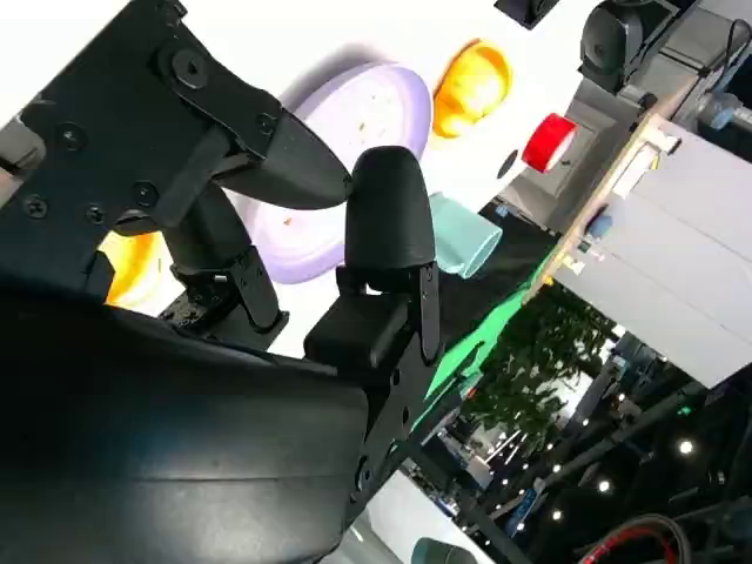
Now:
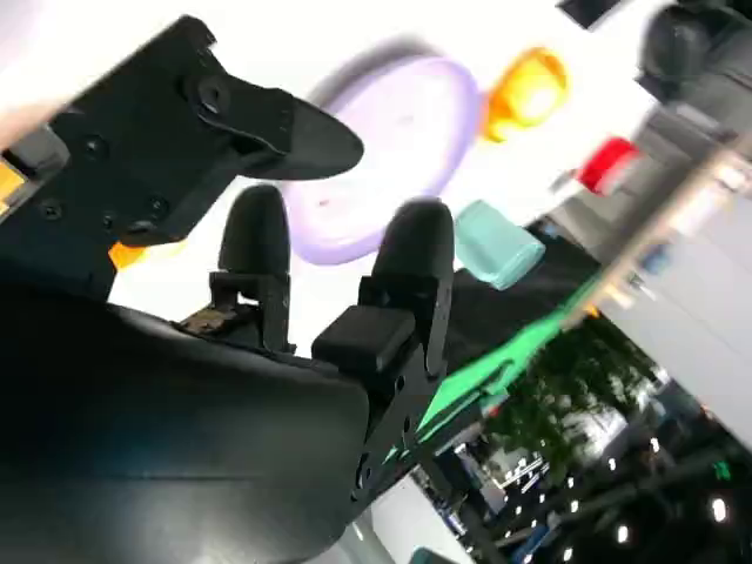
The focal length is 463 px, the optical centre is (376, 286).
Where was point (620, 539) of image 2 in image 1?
[603, 489]
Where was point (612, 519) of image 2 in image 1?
[593, 473]
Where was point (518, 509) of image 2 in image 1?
[505, 480]
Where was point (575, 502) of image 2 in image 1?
[556, 464]
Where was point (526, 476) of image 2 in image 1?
[507, 448]
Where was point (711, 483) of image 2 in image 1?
[674, 422]
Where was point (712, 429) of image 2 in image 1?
[668, 371]
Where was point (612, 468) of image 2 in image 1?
[586, 426]
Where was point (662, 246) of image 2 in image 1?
[602, 209]
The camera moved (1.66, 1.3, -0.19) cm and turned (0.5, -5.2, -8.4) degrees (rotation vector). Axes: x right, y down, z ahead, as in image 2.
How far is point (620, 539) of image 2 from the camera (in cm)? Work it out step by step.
Same point in image 1: (603, 489)
Lens distortion: small
Without the rotation = (603, 489) rotated by (-0.5, 5.2, 8.4) degrees = (624, 540)
Disparity in x = 624 − 620 = 4 px, too small to triangulate
Depth ≈ 404.7 cm
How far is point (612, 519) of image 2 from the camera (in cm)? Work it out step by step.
Same point in image 1: (593, 473)
Lens distortion: small
Without the rotation = (593, 473) rotated by (-0.5, 5.2, 8.4) degrees = (615, 521)
Disparity in x = 615 − 612 = 3 px, too small to triangulate
Depth ≈ 411.1 cm
